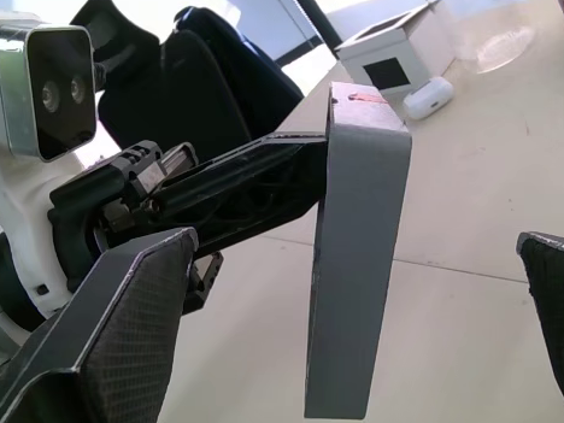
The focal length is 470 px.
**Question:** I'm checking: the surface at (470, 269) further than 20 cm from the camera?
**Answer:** Yep.

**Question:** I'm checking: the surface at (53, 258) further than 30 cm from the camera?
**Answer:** Nope.

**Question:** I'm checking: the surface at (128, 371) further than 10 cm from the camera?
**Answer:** Nope.

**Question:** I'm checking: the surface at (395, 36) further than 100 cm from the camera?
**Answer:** Nope.

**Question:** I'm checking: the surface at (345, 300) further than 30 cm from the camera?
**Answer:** Nope.

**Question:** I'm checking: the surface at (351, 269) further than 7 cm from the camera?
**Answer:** Yep.

